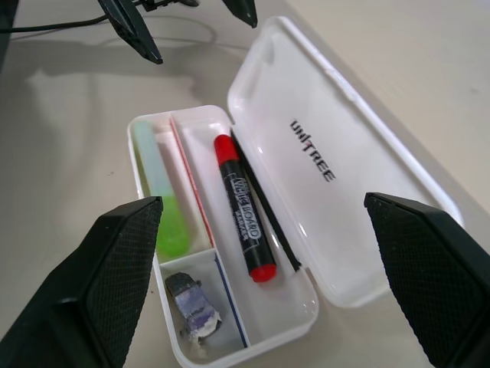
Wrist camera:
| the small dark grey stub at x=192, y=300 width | 18 mm. |
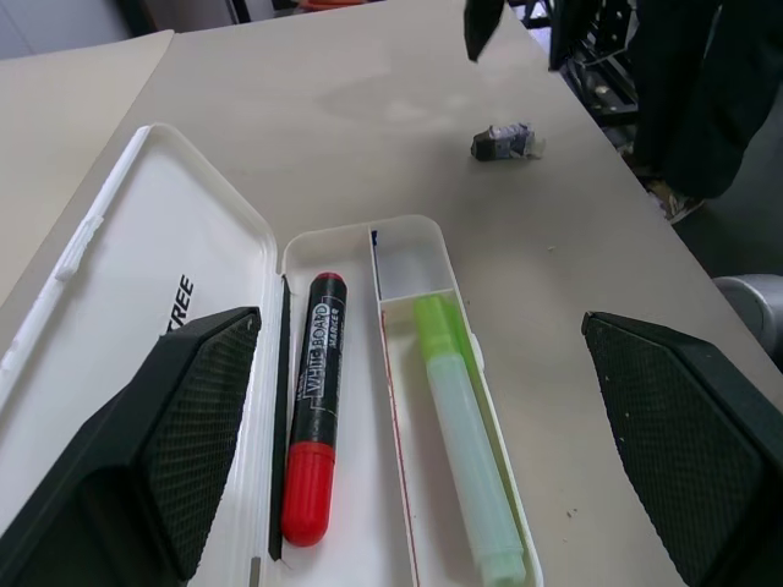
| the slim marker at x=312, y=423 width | 16 mm. |
